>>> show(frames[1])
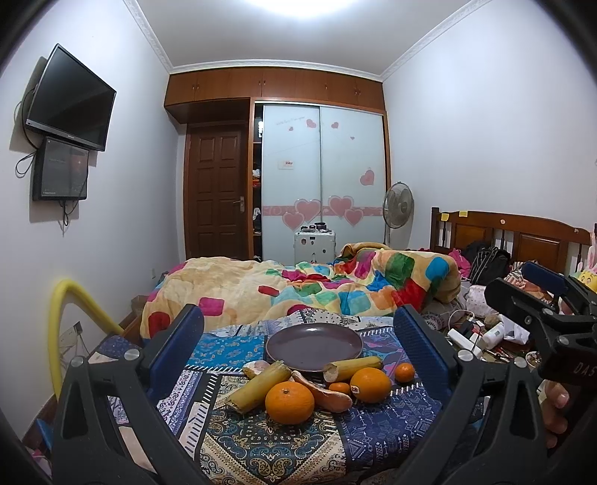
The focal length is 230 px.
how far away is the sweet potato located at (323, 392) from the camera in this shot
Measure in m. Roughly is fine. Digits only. 0.3
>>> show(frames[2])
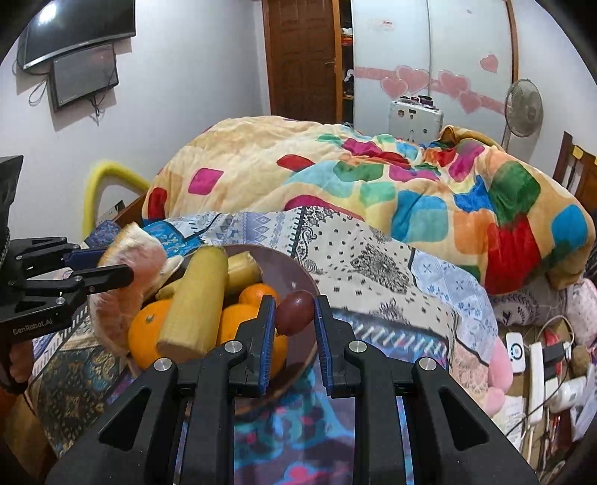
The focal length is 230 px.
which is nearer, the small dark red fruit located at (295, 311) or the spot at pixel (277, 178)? small dark red fruit located at (295, 311)
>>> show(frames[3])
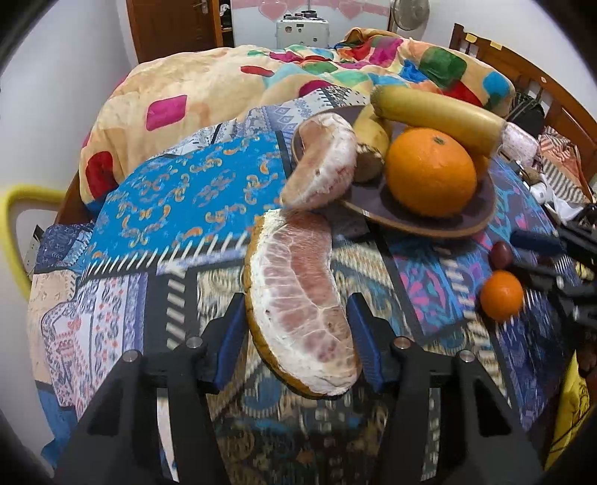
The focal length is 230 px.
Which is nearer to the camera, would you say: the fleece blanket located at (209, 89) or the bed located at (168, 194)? bed
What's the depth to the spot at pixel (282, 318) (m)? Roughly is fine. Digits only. 0.1
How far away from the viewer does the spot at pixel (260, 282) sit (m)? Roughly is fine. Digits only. 0.1
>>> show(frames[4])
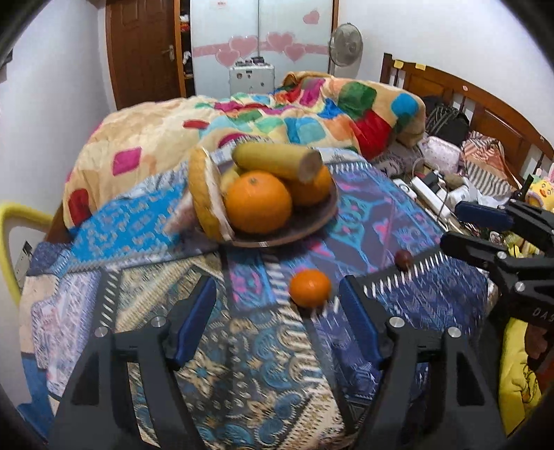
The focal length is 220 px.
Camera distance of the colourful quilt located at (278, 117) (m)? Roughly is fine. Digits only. 0.6
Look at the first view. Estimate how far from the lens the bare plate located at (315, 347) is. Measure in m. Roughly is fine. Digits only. 0.4
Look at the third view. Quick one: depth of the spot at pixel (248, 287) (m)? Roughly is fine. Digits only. 0.1
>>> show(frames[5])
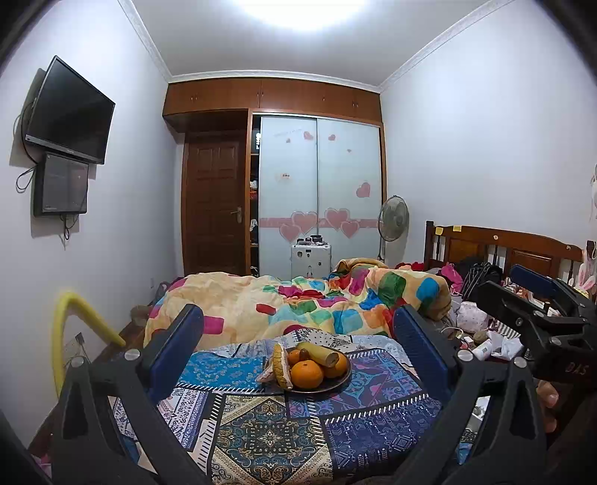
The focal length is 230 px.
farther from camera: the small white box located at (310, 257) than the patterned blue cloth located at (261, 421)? yes
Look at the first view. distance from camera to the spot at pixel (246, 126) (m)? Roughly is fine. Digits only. 2.7
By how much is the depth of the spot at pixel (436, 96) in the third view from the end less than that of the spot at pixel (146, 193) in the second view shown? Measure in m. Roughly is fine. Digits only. 0.6
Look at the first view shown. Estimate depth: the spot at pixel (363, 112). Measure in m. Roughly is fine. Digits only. 2.3
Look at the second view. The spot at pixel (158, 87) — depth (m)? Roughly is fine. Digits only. 1.1
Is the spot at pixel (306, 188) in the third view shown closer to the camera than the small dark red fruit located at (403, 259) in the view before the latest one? yes
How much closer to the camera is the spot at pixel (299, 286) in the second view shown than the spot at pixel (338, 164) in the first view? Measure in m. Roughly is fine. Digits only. 2.1
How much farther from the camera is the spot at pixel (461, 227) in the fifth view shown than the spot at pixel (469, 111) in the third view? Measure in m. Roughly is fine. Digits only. 1.3
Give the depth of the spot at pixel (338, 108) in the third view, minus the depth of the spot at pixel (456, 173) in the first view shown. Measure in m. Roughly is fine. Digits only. -1.2
